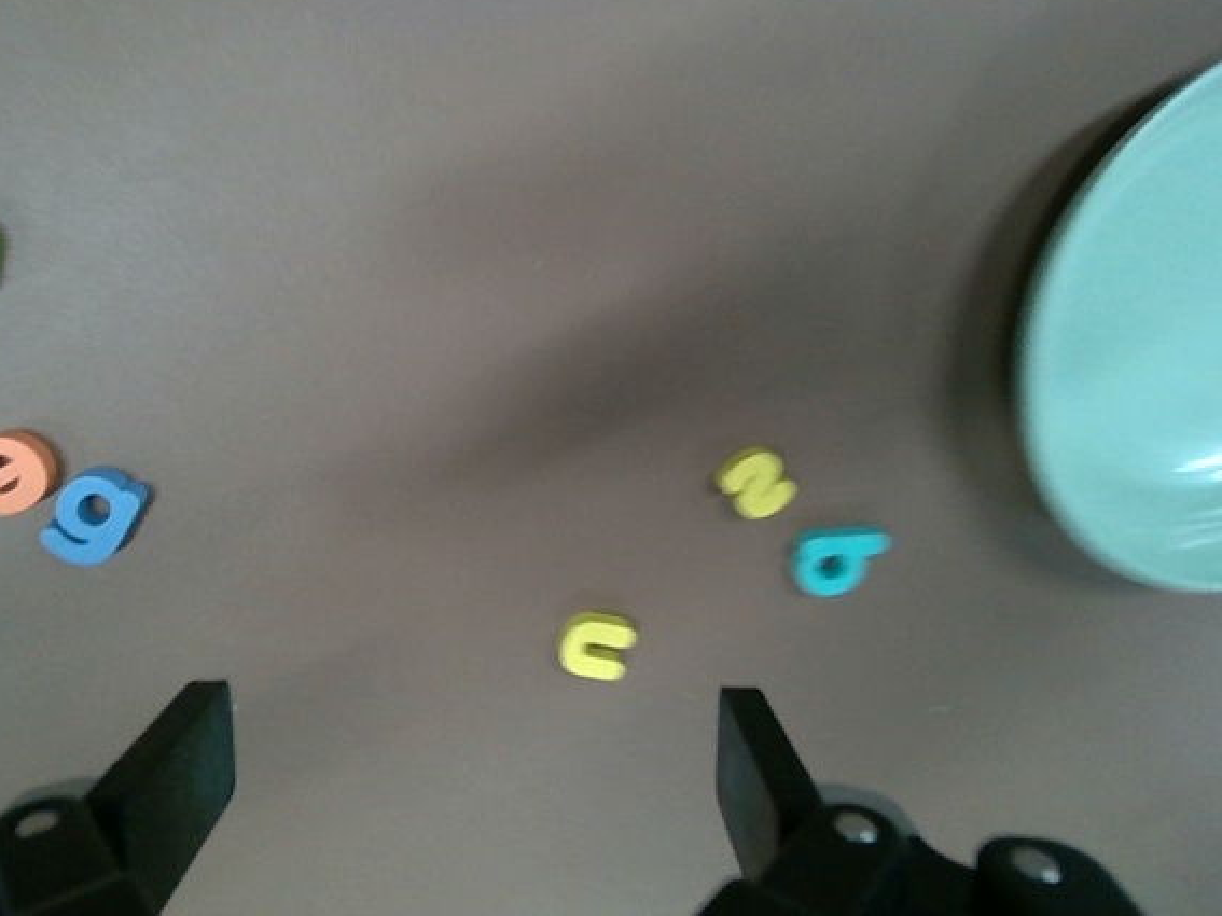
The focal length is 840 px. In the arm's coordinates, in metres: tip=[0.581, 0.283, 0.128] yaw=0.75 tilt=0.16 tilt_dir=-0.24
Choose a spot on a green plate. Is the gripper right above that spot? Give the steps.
Green plate: pixel (1136, 378)
Where the gripper would land: (467, 479)
Gap right in the image ≈ 0.244 m
Gap up in the image ≈ 0.031 m
Image right, in the arm's axes = (cos(yaw), sin(yaw)) = (cos(0.75), sin(0.75)) = (0.732, 0.682)
Image up, in the arm's axes = (-sin(yaw), cos(yaw)) = (-0.682, 0.732)
Move = gap right × image right + gap up × image up = 0.244 × (0.732, 0.682) + 0.031 × (-0.682, 0.732) = (0.157, 0.189) m
Goal = tip + move = (0.581, 0.283) + (0.157, 0.189) = (0.738, 0.472) m
Length of the move = √(0.157² + 0.189²) = 0.246 m
Lined up (within 0.02 m)? 0.246 ≥ 0.02, so no
